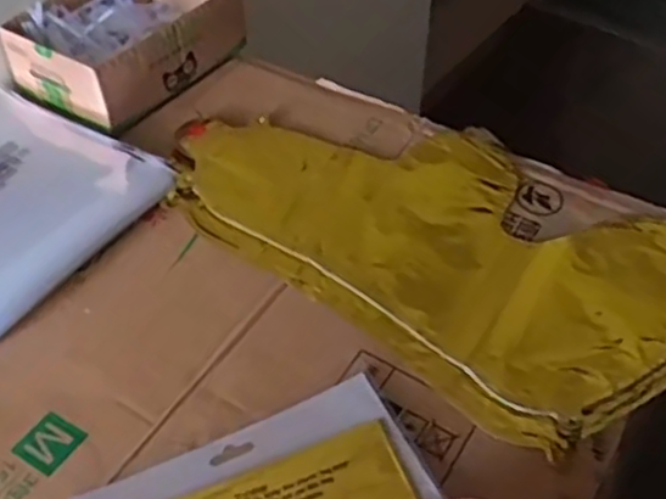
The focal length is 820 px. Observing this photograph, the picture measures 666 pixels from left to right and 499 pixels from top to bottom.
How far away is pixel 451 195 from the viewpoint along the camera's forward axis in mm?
661

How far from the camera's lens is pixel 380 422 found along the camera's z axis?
1.683 ft

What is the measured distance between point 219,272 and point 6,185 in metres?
0.193

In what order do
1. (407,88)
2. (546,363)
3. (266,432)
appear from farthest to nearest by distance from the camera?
(407,88), (546,363), (266,432)

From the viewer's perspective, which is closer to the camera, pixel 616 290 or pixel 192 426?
pixel 192 426

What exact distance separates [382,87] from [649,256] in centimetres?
94.4

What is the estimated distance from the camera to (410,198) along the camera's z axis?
25.71 inches

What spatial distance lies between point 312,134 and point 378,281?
0.611 feet

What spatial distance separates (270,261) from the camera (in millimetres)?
616

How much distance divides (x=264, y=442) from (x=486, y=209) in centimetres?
26.6

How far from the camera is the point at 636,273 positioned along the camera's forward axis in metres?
0.619

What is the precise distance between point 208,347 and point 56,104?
0.997ft

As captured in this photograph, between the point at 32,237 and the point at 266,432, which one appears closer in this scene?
the point at 266,432

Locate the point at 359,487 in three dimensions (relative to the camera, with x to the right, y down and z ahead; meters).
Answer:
(0.015, 0.136, 0.476)

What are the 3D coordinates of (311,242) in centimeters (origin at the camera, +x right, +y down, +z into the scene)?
(-1.7, -0.5, 63.1)

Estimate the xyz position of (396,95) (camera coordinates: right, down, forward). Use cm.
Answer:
(11.9, -29.0, 153.5)

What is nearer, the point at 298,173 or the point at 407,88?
the point at 298,173

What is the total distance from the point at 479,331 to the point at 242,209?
0.212 m

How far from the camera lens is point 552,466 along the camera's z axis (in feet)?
1.686

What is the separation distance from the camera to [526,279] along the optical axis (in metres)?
0.617

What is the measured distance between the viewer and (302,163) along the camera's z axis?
68.7 cm

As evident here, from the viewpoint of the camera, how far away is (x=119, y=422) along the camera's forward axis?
52.3cm

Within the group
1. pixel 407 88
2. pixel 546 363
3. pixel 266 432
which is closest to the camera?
pixel 266 432
